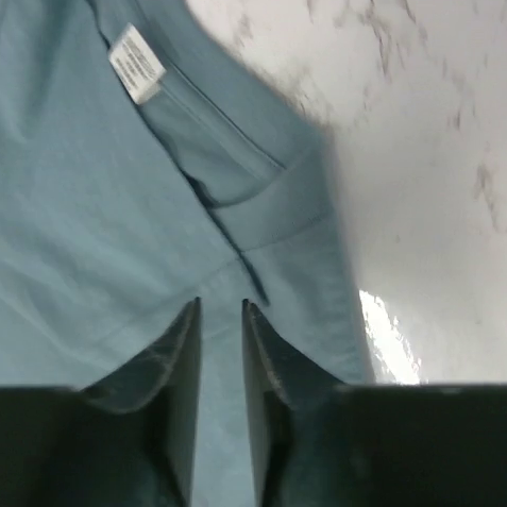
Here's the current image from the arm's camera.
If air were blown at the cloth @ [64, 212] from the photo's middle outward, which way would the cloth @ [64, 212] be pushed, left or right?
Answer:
Left.
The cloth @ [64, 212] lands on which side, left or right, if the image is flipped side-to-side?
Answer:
Right.
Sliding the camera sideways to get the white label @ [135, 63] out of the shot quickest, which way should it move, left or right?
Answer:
Right.
